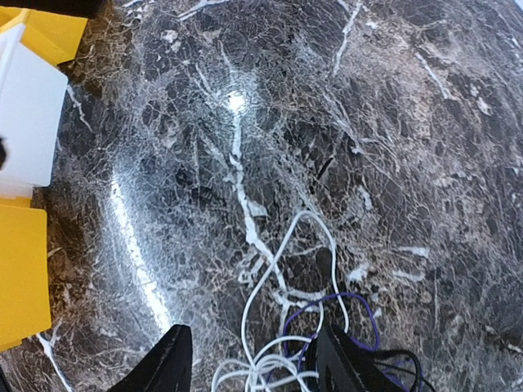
How far forward along the gripper's pointing direction does the yellow bin near (24,286) sit relative to the gripper's fingertips?

Approximately 4.8 cm

Compute the lateral displacement of the yellow bin near (24,286) from the center of the fingertips.

17.3 cm to the left

